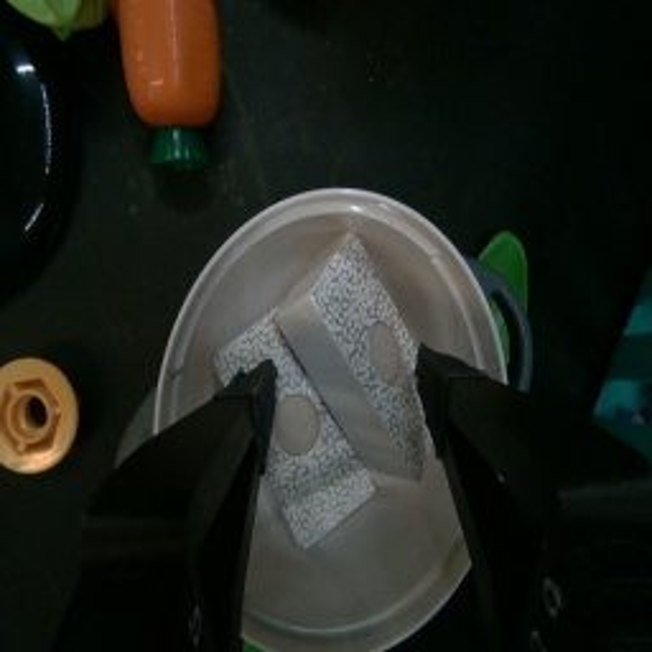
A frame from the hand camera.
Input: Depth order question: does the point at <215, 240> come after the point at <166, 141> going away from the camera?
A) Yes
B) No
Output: A
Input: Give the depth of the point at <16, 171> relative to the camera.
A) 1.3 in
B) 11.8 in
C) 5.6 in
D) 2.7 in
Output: C
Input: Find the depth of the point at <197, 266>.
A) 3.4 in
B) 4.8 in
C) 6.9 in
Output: C
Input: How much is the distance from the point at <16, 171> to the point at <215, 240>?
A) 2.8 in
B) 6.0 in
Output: A
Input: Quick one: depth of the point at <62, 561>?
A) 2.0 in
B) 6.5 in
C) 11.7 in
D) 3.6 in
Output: B
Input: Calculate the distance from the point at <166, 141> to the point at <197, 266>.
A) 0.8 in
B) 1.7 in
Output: B
